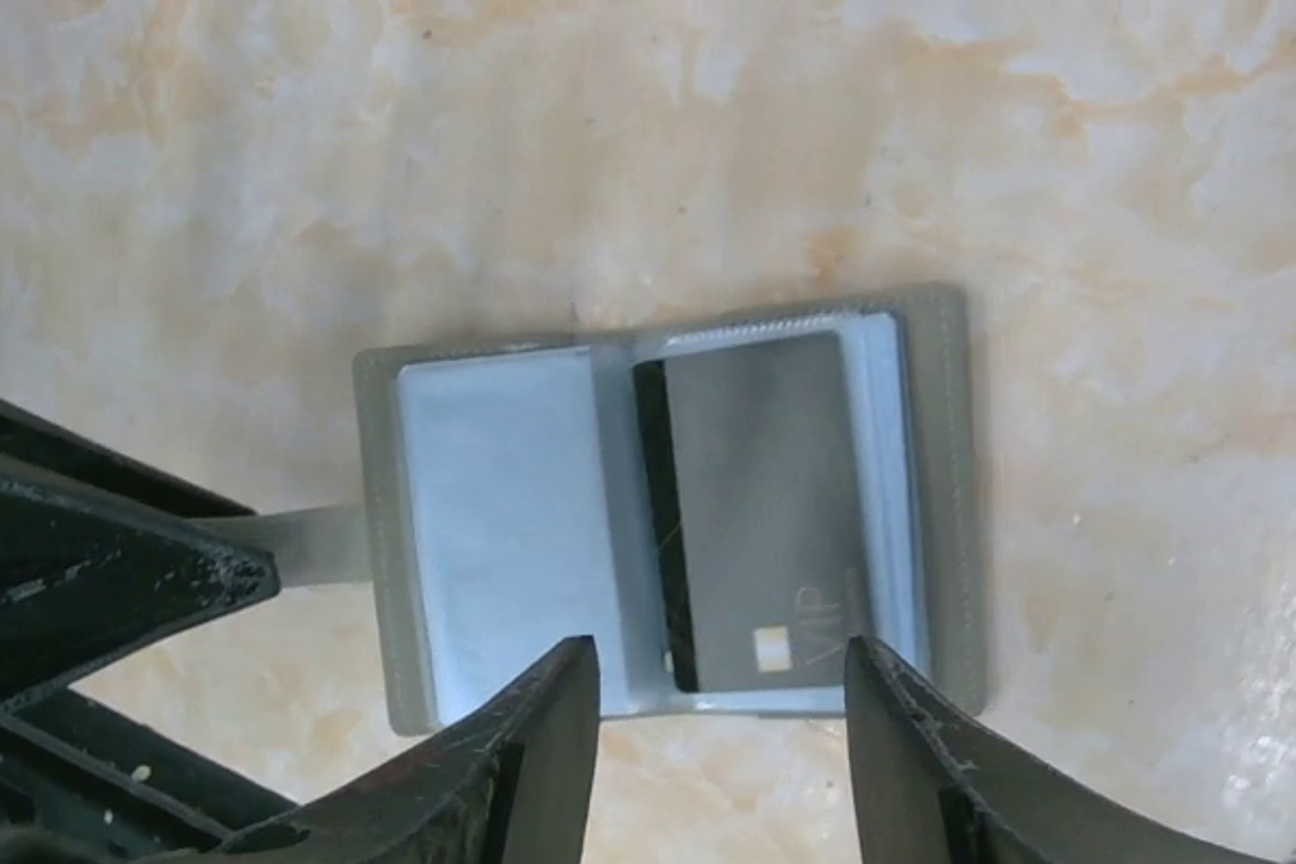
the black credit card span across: 2.1 in
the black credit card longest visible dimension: 3.3 in
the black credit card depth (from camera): 8.8 in
